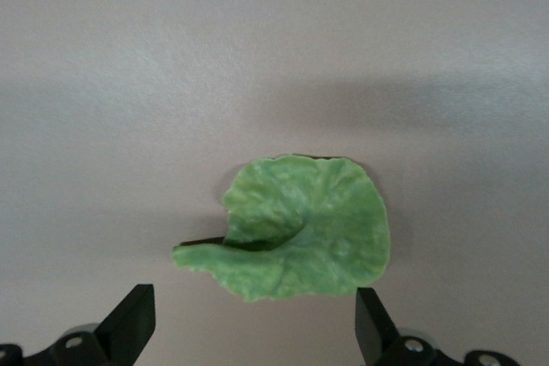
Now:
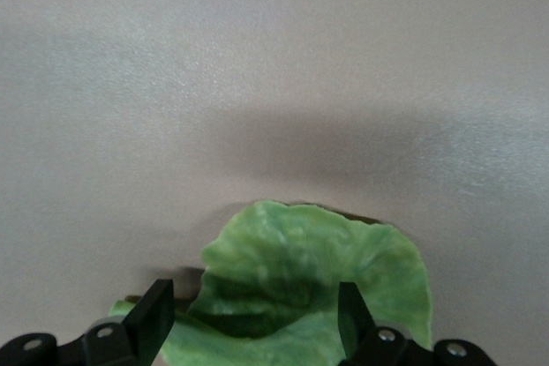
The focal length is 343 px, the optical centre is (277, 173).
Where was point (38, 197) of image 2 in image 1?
[110, 186]
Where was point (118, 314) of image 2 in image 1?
[177, 255]
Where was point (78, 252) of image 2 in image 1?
[143, 217]
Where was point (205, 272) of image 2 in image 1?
[228, 214]
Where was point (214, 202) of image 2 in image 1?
[225, 166]
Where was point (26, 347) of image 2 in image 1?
on the gripper
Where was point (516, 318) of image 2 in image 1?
[449, 207]
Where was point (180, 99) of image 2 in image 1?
[188, 101]
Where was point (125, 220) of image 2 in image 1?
[169, 190]
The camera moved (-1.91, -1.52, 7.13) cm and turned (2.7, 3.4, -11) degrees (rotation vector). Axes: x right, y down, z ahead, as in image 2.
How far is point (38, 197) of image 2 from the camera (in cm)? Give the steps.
Match in image 1: (110, 186)
Lens distortion: small
Corrected for the turn = (110, 186) rotated by (-2.7, -3.4, 11) degrees = (83, 168)
Shift in x = 83 − 38 = 45 px
Pixels from centre = 83 − 277 = -194 px
Depth = (focal length × move right − pixels from centre × move ahead) ÷ shift = (343 × (-1.91) − (-194) × 7.13) ÷ 45 = (-655.13 − (-1383.22)) ÷ 45 = 728.09 ÷ 45 = 16.2 cm
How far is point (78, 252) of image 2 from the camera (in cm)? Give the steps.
Match in image 1: (143, 217)
Lens distortion: small
Corrected for the turn = (143, 217) rotated by (-2.7, -3.4, 11) degrees = (110, 206)
Shift in y = 206 − 252 = -46 px
Pixels from centre = 206 − 173 = 33 px
Depth = (focal length × move down − pixels from centre × move ahead) ÷ shift = (343 × (-1.52) − 33 × 7.13) ÷ (-46) = (-521.36 − 235.29) ÷ (-46) = -756.65 ÷ (-46) = 16.4 cm
